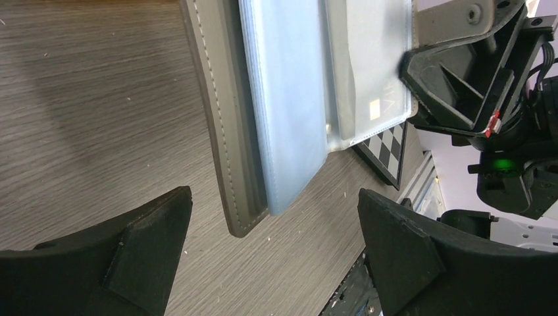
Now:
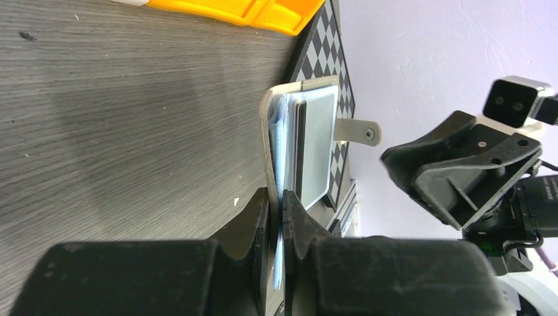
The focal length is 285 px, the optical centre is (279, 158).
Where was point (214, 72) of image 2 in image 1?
[190, 53]
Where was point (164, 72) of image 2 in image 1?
[122, 62]
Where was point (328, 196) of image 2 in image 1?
[382, 172]
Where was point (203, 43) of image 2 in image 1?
[171, 24]
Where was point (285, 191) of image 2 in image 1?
moved
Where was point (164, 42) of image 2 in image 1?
[118, 31]
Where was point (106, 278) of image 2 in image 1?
on the gripper
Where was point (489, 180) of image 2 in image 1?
moved
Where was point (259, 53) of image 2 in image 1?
hidden
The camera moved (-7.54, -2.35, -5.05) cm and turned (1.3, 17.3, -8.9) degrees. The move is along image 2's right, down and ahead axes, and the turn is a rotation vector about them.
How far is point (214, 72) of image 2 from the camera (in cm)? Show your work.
Match in image 1: (190, 53)
Lens distortion: small
Without the rotation = (190, 53) rotated by (-1.3, -17.3, 8.9) degrees = (105, 24)
Shift in x = 105 - 214 = -109 px
Pixels from centre = 105 - 279 = -174 px
Depth = (focal length · move right - pixels from centre · move ahead) / shift = (285 · (-7.54) - (-174) · (-5.05)) / (-109) = (-2148.9 - 878.7) / (-109) = -3027.6 / (-109) = 27.8 cm
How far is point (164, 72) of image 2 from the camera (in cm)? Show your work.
Match in image 1: (122, 62)
Lens distortion: small
Without the rotation = (122, 62) rotated by (-1.3, -17.3, 8.9) degrees = (8, 10)
Shift in x = 8 - 164 = -156 px
Pixels from centre = 8 - 279 = -271 px
Depth = (focal length · move right - pixels from centre · move ahead) / shift = (285 · (-7.54) - (-271) · (-5.05)) / (-156) = (-2148.9 - 1368.55) / (-156) = -3517.45 / (-156) = 22.5 cm
